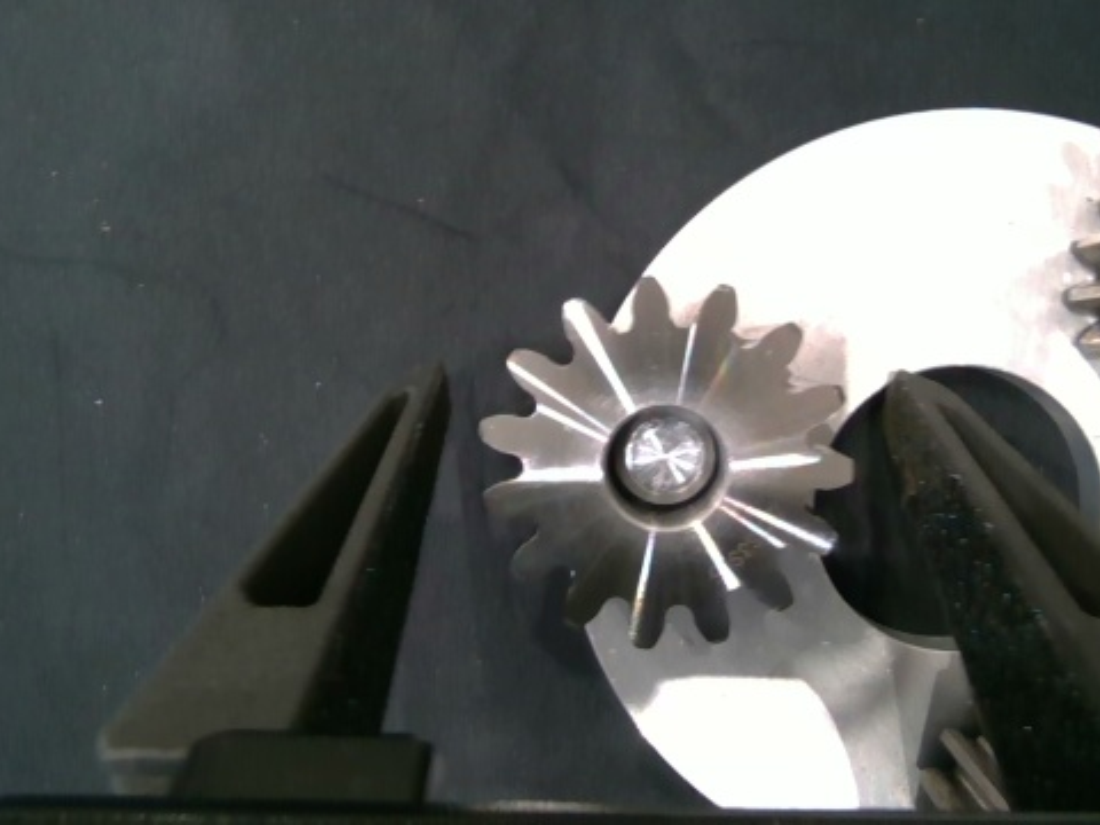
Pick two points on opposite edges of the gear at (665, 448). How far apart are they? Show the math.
Actual size ~ 4.8 cm
Endpoints: (648, 278), (681, 604)
Size in pixels = sqrt((681 - 648)**2 + (604 - 278)**2) = 328 px
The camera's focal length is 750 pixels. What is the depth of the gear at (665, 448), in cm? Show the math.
Distance = focal length * actual size / size in pixels = 750 * 4.8 / 328 = 11.0 cm
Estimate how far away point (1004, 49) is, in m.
0.132
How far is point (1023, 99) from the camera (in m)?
0.132
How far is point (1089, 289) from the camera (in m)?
0.125
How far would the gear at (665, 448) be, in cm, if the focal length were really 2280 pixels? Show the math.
Distance = focal length * actual size / size in pixels = 2280 * 4.8 / 328 = 33.4 cm
